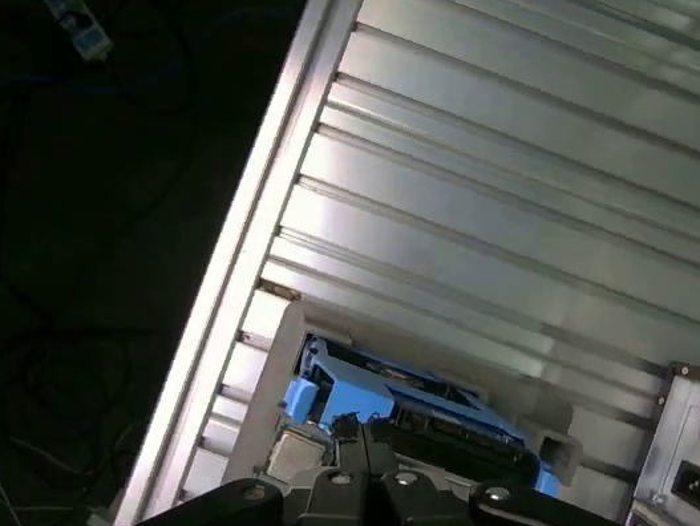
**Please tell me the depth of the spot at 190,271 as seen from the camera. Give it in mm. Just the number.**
1169

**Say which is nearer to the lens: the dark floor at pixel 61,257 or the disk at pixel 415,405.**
disk

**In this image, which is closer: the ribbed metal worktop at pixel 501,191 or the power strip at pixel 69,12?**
ribbed metal worktop

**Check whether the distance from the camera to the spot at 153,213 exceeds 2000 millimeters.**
No.

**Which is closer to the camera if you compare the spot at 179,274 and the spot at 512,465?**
spot at 512,465

